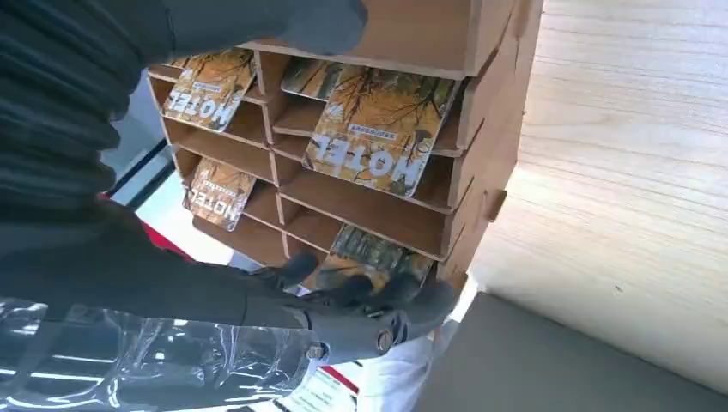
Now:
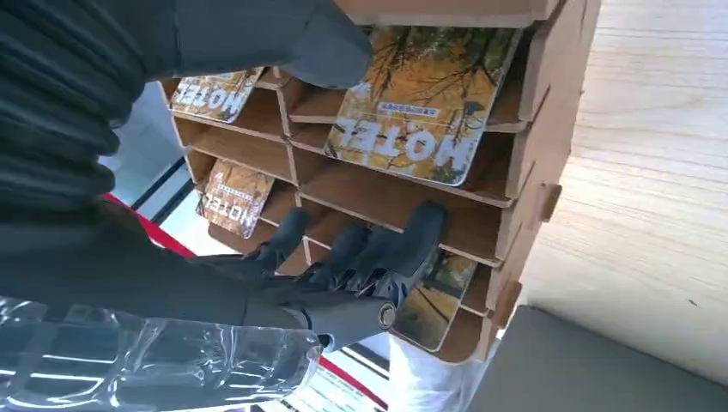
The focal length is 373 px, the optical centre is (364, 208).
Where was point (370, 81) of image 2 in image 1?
[342, 104]
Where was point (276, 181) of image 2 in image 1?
[257, 180]
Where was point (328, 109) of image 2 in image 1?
[306, 124]
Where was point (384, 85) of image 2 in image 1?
[353, 109]
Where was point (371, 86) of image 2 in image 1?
[343, 109]
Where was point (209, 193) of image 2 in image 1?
[194, 188]
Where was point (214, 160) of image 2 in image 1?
[199, 158]
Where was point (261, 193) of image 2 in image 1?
[244, 191]
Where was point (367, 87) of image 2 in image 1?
[340, 110]
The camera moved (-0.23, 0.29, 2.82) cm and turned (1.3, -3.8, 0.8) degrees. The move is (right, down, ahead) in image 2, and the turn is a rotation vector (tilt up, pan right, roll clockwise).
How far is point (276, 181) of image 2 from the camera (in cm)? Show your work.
Same point in image 1: (257, 180)
Lens distortion: small
Corrected for the turn = (257, 180) rotated by (-1.3, 3.8, -0.8) degrees = (283, 190)
Parallax in y = 190 - 181 = 9 px, too small to triangulate
Depth by eye ≈ 21.5 cm
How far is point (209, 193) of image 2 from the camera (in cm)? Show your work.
Same point in image 1: (194, 188)
Lens distortion: small
Corrected for the turn = (194, 188) rotated by (-1.3, 3.8, -0.8) degrees = (223, 199)
Parallax in x = 223 - 209 = 14 px
Pixels from centre = 223 - 364 = -141 px
Depth = (focal length × move right - pixels from centre × move ahead) / parallax = (373 × (-0.23) - (-141) × 2.82) / 14 = (-85.79 - (-397.62)) / 14 = 311.83 / 14 = 22.3 cm
